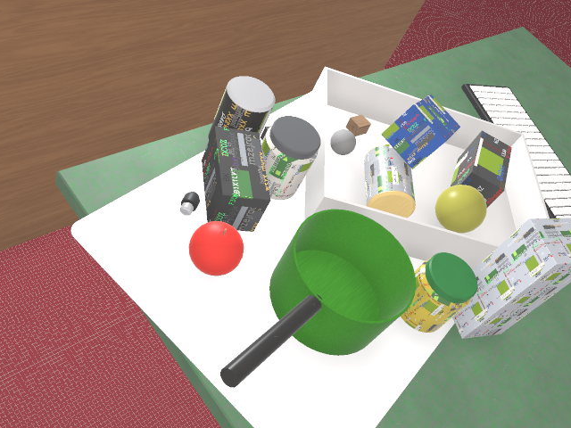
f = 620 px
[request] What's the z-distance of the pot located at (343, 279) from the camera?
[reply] 34.6 inches
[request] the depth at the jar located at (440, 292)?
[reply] 31.9 inches
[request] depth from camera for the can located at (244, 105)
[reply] 34.2 inches
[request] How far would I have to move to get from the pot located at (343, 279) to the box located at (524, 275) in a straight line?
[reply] 9.4 inches
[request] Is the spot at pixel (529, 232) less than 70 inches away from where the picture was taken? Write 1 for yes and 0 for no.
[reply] 1
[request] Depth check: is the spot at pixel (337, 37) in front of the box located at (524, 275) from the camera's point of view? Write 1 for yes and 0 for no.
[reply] 0
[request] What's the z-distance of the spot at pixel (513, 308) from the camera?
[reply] 33.4 inches
